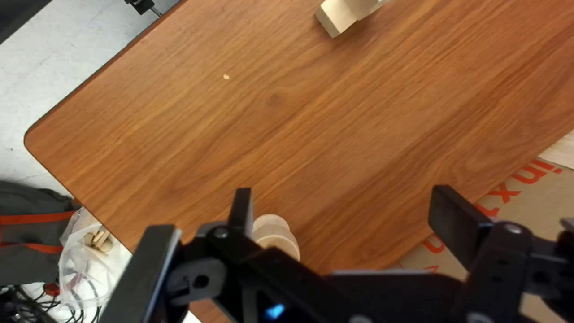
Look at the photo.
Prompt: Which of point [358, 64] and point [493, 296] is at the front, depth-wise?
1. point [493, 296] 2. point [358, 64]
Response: 1.

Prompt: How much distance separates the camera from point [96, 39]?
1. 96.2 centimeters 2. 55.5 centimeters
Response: 1.

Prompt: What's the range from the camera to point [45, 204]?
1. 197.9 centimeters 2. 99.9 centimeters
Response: 2.

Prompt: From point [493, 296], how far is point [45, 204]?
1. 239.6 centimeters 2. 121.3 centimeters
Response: 2.

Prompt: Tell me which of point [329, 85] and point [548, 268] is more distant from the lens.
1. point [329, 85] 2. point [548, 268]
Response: 1.

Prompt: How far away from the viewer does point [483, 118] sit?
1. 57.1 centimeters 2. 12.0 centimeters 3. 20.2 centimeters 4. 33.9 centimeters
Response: 4.

